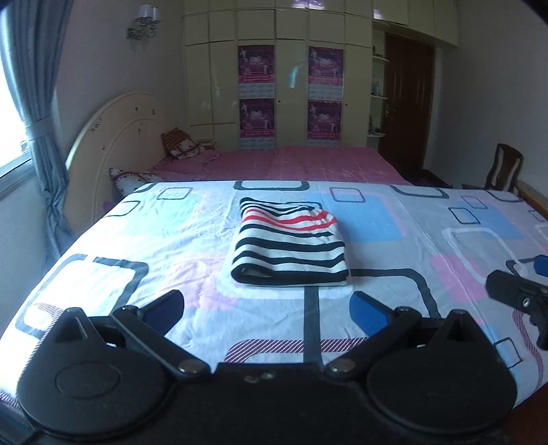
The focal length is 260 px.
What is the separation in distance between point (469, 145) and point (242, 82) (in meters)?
2.937

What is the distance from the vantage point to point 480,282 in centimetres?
45.5

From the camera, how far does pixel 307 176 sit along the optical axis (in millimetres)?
1639

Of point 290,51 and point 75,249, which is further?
point 290,51

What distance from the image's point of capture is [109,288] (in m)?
0.430

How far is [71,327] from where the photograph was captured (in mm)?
69

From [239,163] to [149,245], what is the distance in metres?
1.566

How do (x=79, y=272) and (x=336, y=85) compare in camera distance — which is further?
(x=336, y=85)

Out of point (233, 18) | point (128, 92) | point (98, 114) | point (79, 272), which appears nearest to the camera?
point (79, 272)

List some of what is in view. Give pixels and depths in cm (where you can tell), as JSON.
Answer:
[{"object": "patterned bed", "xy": [178, 240], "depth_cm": 61.6}, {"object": "patterned sheet", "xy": [428, 240], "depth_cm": 61.2}, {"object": "folded garment", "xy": [289, 245]}, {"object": "sheet-covered table", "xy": [137, 240], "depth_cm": 61.2}, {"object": "wardrobe", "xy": [291, 75], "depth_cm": 244.1}]

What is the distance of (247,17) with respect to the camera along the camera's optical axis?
2.044 m

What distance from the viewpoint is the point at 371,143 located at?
315.4cm

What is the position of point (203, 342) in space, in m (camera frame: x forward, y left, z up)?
(0.365, 0.103, -0.174)

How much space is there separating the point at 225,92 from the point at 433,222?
2644 millimetres

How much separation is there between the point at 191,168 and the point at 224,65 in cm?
146.1

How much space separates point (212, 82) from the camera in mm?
2493

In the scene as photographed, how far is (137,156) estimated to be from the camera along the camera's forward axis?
5.274 ft

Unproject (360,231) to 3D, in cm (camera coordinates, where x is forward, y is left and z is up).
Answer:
(65.6, -24.8, 0.2)
